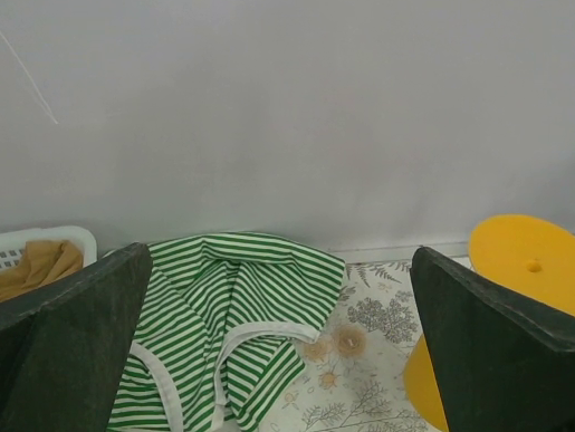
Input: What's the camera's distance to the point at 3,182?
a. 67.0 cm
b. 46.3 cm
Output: b. 46.3 cm
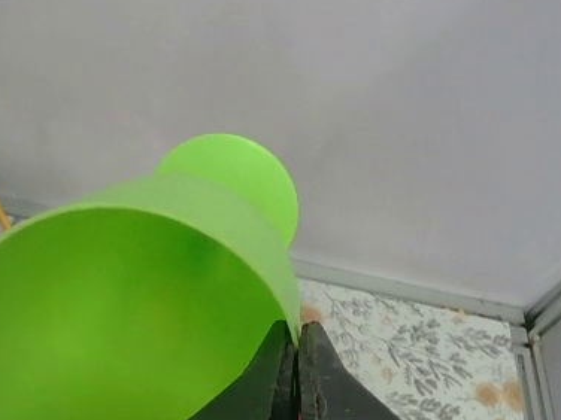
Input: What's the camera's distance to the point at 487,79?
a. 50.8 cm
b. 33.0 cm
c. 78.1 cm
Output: a. 50.8 cm
